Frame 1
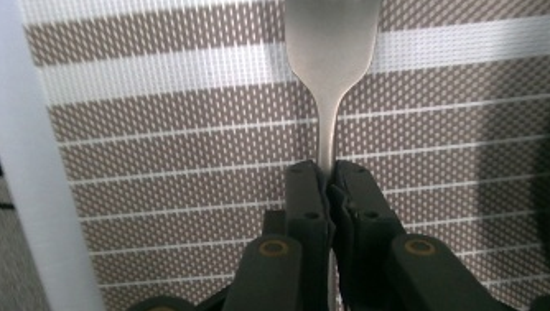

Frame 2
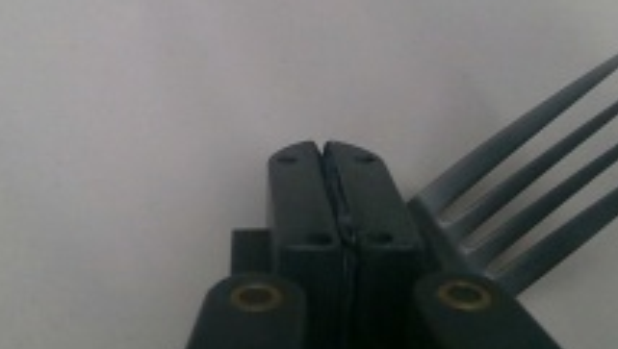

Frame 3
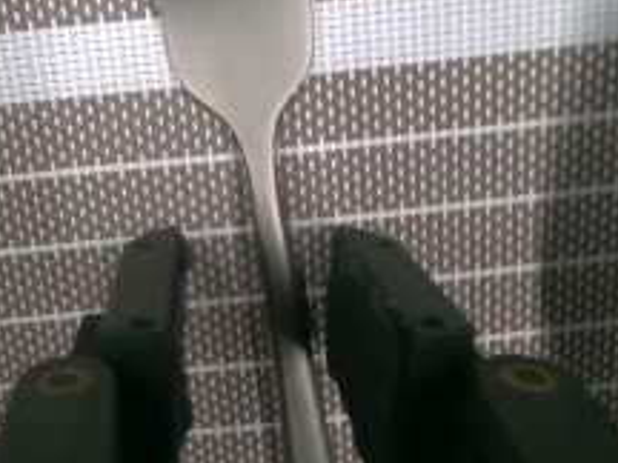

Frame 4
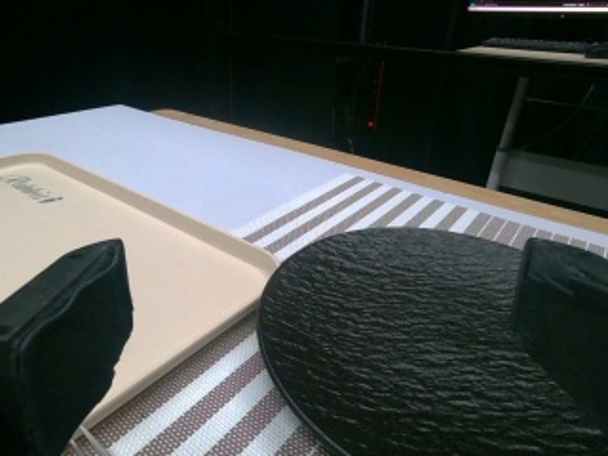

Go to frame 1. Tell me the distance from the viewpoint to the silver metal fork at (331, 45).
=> 83 millimeters
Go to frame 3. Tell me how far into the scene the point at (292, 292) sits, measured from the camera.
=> 95 millimeters
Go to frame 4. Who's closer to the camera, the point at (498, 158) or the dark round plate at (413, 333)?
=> The dark round plate at (413, 333)
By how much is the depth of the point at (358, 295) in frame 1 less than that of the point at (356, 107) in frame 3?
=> 33 millimeters
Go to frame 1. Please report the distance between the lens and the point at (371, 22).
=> 81 millimeters
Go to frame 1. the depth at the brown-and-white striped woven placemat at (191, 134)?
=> 113 millimeters
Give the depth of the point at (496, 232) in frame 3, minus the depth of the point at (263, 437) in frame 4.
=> -62 millimeters
